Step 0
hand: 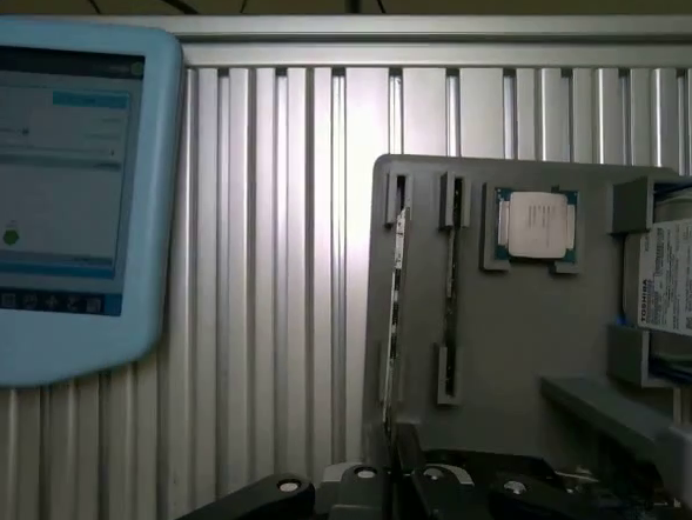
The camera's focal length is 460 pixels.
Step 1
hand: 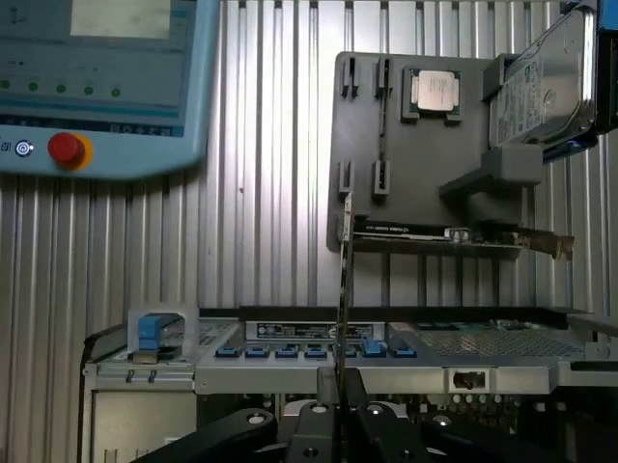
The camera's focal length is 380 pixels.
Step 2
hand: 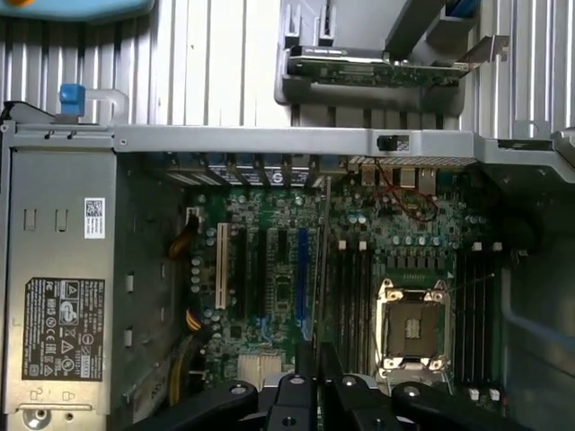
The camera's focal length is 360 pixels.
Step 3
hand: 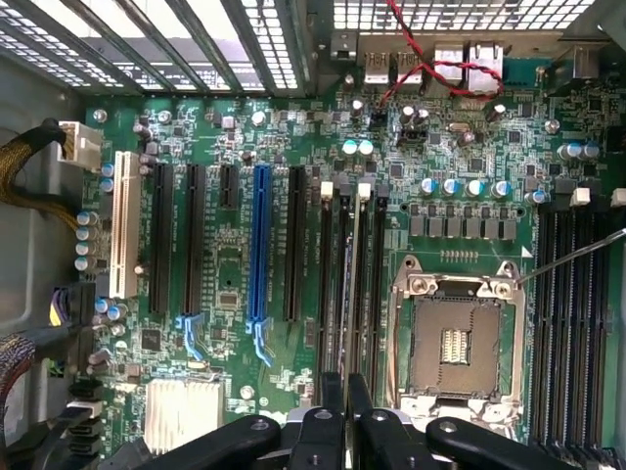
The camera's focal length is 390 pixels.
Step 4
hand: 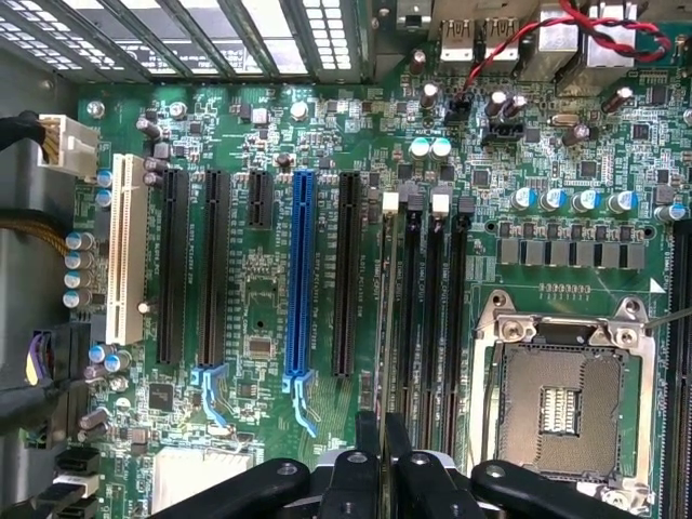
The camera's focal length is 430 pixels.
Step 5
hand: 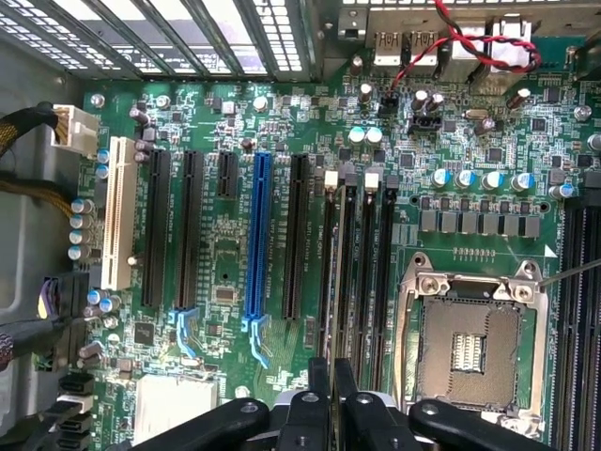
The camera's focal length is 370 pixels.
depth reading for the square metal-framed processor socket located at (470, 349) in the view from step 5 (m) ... 0.196
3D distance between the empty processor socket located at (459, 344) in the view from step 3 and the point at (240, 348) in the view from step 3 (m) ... 0.130
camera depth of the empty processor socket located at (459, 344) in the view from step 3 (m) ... 0.224
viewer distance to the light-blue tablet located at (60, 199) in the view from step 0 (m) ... 0.289
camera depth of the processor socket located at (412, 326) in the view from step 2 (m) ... 0.366
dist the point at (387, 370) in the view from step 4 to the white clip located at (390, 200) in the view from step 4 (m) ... 0.076
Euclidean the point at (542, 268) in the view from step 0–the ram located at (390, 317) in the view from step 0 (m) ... 0.106
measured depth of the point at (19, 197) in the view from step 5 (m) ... 0.193
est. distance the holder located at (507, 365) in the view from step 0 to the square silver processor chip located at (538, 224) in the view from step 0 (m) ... 0.094
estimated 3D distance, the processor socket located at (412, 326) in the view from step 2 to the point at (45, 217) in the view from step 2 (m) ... 0.337
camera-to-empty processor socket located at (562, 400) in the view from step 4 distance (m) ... 0.185
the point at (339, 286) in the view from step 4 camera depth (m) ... 0.190
